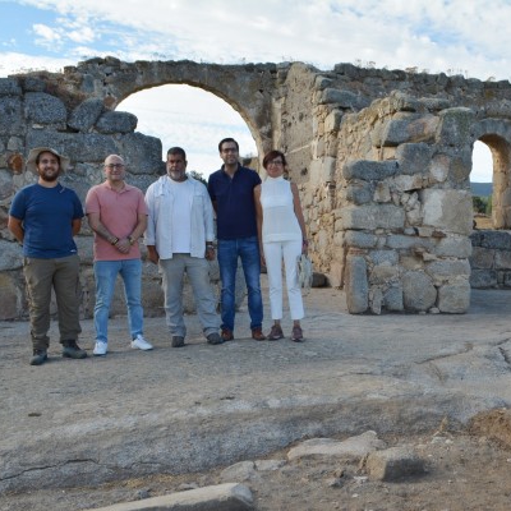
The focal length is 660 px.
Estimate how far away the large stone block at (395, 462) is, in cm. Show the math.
Opposite edges: (364, 468), (424, 460)
Actual span ≈ 26.8 cm
Span in pixels = √((424 − 364)² + (468 − 460)²) = 61 px
Depth = focal length × actual span / span in pixels = 660 × 26.8 / 61 = 290.0 cm
